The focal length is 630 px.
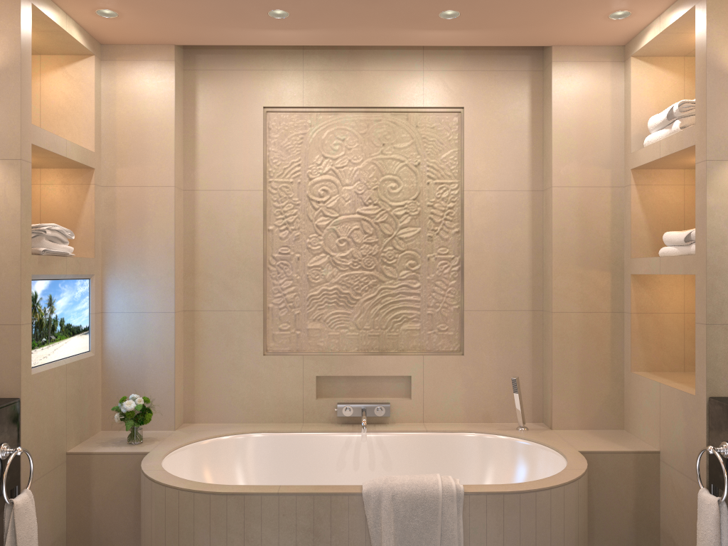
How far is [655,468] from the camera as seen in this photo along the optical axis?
2.84 metres

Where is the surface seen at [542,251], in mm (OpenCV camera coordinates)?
(954, -116, 3365)

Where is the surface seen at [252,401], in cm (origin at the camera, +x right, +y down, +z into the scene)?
(-59, 68, 336)

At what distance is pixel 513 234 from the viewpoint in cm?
337

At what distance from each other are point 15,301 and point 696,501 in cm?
280

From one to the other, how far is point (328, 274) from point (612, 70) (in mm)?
1796

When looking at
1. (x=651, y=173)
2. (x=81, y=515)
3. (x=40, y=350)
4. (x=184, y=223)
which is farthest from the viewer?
(x=184, y=223)

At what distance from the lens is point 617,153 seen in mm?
3217

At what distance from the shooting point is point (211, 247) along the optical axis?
11.0 feet

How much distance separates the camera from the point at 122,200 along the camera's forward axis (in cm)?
320

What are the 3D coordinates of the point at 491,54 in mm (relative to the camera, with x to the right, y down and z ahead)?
(681, -1166, 3364)

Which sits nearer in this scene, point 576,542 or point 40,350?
point 576,542

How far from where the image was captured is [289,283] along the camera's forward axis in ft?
11.1

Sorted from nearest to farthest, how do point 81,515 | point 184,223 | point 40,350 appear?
point 40,350 → point 81,515 → point 184,223

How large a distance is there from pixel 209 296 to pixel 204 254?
0.75ft

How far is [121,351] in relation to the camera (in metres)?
3.20

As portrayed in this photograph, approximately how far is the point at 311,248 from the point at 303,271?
0.13 m

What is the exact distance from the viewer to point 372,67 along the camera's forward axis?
11.0 feet

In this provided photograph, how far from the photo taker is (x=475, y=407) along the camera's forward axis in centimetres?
336

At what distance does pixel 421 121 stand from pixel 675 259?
144 centimetres

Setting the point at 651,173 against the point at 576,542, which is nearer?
the point at 576,542

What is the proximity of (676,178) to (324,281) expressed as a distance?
1860 mm
